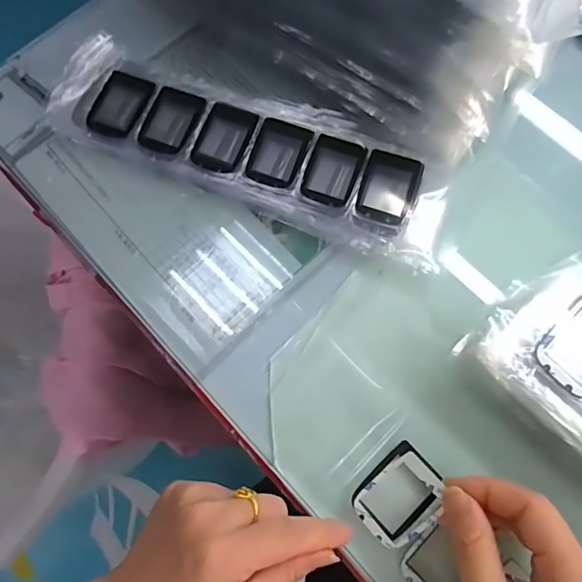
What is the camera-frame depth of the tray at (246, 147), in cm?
33.0
